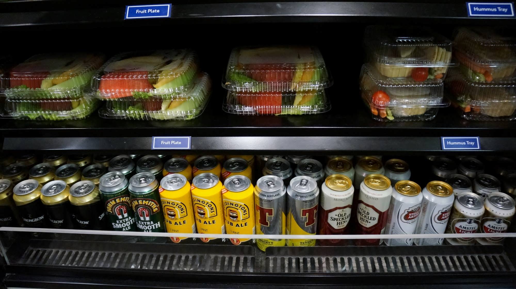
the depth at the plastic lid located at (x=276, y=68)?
Approximately 36.2 inches
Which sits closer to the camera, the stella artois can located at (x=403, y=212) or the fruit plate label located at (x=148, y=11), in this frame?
The fruit plate label
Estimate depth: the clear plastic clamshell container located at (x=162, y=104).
Approximately 36.3 inches
